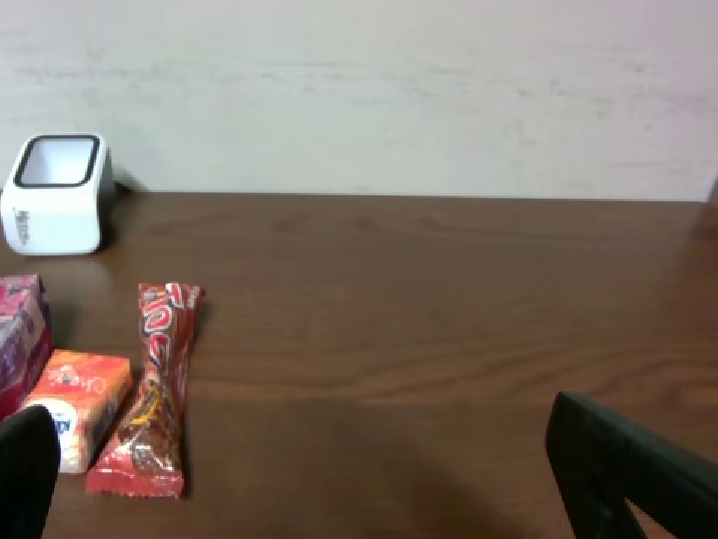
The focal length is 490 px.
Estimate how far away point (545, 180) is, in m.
0.593
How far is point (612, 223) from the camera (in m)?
0.547
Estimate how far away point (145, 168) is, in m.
0.580
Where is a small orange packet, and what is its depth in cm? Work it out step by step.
Pixel: (83, 387)
Edges: (37, 384), (108, 423)
Apparent span = sqrt((108 - 37)^2 + (423 - 384)^2) = 81 px
Real span: about 4.5 cm
Distance = focal length * real span / apparent span = 490 * 4.5 / 81 = 27.2 cm
